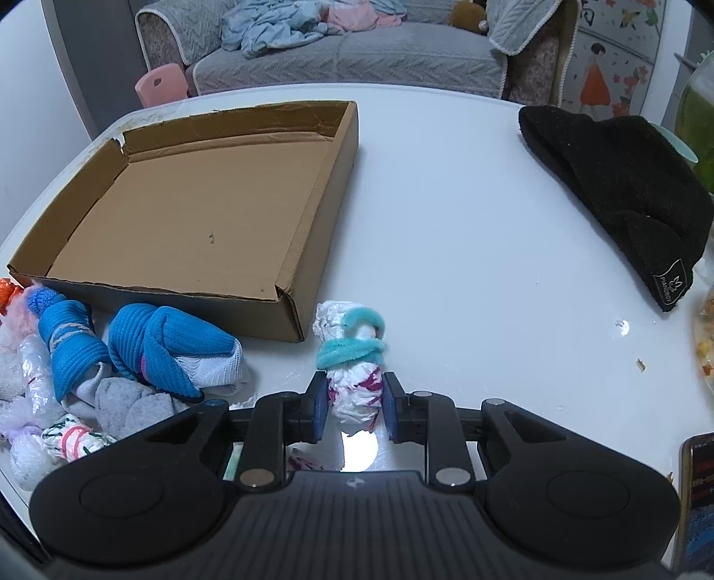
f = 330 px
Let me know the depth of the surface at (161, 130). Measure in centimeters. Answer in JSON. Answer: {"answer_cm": 31.3}
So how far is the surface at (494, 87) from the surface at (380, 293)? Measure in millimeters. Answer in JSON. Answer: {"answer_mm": 1087}
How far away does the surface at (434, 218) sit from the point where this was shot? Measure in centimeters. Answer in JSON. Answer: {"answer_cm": 24.4}
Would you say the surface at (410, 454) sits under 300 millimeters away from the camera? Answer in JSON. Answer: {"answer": true}
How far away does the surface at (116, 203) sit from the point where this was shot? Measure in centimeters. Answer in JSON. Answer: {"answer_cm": 28.8}
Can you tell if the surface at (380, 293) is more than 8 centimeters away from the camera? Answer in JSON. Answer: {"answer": true}
